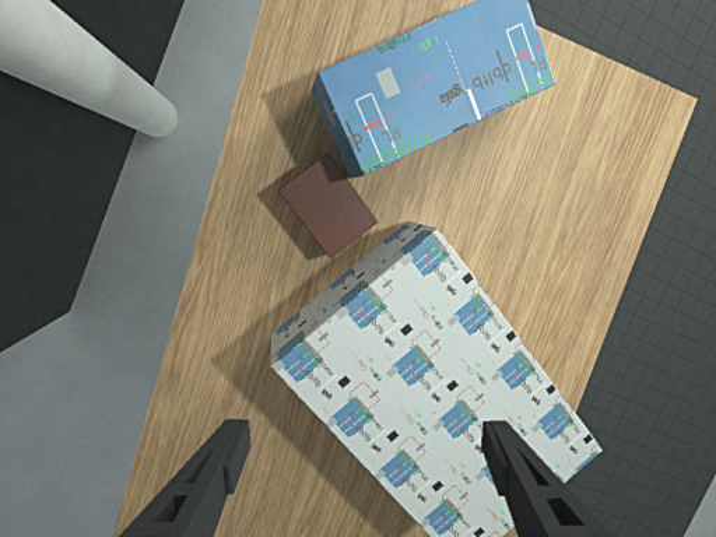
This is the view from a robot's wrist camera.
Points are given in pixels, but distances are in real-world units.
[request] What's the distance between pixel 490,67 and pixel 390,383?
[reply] 23.4 cm
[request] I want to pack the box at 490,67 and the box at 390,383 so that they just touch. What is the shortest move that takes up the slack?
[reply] 5.3 cm
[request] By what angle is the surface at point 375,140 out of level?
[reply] 0 degrees
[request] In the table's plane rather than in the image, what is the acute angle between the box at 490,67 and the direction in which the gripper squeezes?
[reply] 25 degrees
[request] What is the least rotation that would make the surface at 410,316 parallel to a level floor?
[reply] 0 degrees
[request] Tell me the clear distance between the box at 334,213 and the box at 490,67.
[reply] 0.6 cm
